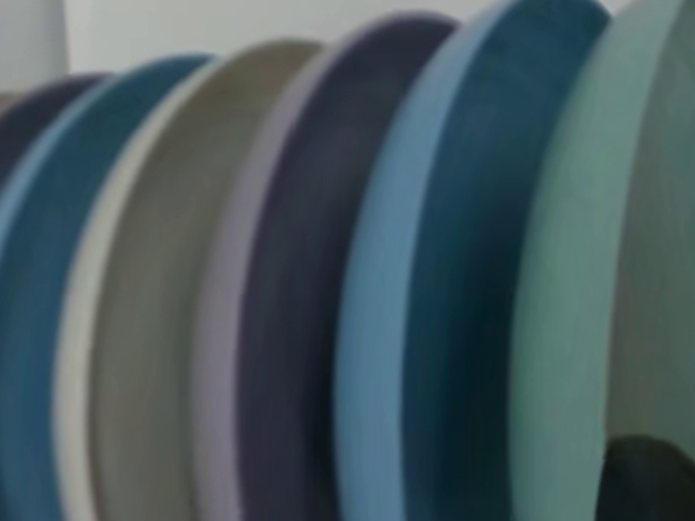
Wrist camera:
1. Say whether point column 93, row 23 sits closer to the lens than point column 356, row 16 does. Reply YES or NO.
NO
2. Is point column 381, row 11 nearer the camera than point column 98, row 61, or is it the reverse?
Closer: point column 381, row 11
